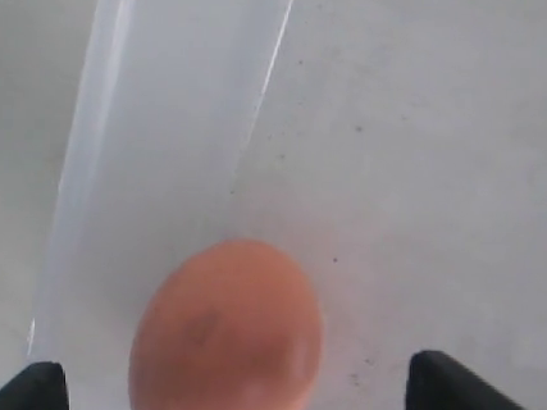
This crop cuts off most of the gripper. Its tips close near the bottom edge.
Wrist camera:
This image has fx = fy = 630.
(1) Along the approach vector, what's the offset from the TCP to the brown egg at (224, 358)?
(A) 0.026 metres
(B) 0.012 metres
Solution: B
